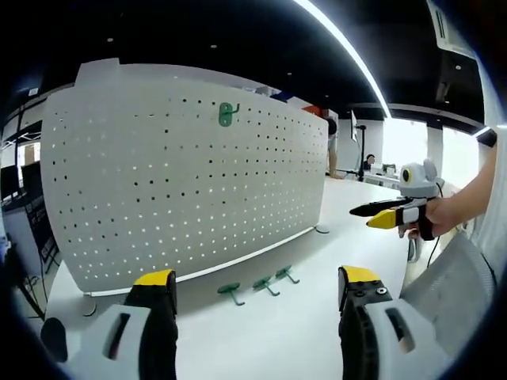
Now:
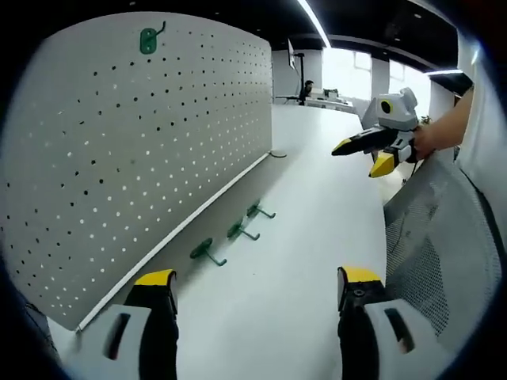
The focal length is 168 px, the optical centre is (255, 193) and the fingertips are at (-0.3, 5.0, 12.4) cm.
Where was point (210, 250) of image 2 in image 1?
[235, 292]
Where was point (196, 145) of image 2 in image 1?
[251, 197]
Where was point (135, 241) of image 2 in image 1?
[178, 262]
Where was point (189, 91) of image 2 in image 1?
[254, 153]
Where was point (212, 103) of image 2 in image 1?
[271, 167]
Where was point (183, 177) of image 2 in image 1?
[223, 222]
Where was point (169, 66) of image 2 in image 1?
[239, 130]
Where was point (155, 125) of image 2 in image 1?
[218, 172]
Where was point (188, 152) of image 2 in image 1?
[241, 201]
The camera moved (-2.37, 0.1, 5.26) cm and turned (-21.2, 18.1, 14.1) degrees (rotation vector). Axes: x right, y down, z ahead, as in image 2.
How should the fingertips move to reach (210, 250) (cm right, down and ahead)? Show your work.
In image 1: (235, 292)
Lens distortion: too large to triangulate
Estimated depth ≈ 24.8 cm
Right of the camera ≈ -7.2 cm
Down from the camera ≈ 9.0 cm
From the fingertips = (right, down, depth) - fingertips = (-7.2, 9.0, 24.8) - (-0.3, 5.0, 12.4) = (-6.9, 4.0, 12.4) cm
Between the fingers? no
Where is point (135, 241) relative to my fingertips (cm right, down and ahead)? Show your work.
In image 1: (178, 262)
Lens distortion: too large to triangulate
Estimated depth ≈ 20.0 cm
Right of the camera ≈ -18.2 cm
Down from the camera ≈ 7.4 cm
From the fingertips = (right, down, depth) - fingertips = (-18.2, 7.4, 20.0) - (-0.3, 5.0, 12.4) = (-17.9, 2.4, 7.6) cm
Between the fingers? no
